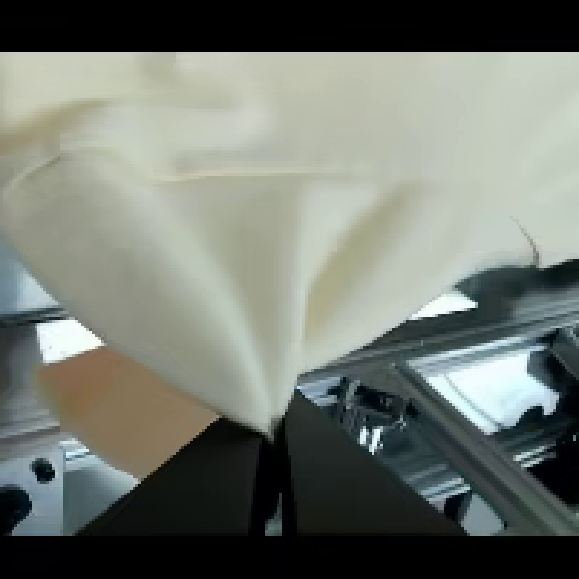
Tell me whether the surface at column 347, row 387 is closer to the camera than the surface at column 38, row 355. no
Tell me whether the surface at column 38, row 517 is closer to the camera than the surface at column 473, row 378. yes
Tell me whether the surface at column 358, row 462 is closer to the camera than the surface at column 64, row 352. yes
